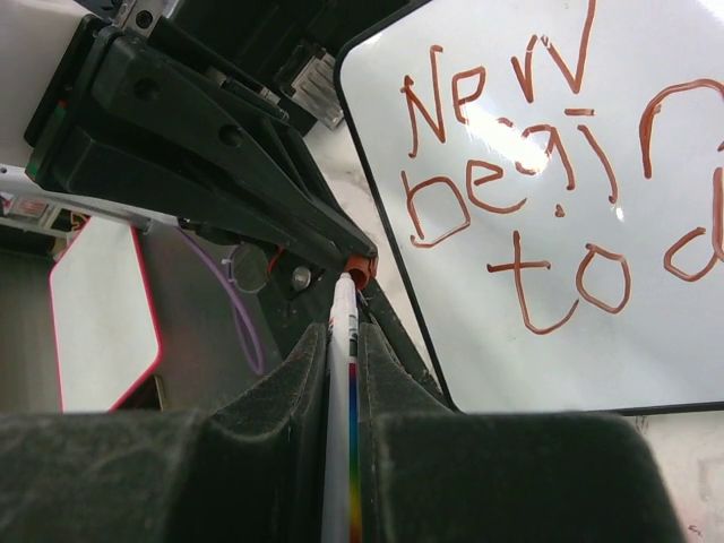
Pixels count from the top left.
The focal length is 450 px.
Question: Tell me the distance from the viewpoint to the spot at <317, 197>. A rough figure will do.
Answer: 8 inches

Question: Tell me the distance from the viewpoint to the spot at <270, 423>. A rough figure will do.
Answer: 3 inches

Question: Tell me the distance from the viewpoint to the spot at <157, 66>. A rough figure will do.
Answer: 6 inches

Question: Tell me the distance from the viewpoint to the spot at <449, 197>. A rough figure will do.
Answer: 12 inches

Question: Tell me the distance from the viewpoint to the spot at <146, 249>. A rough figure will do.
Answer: 30 inches

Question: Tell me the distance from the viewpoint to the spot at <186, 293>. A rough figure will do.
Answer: 26 inches

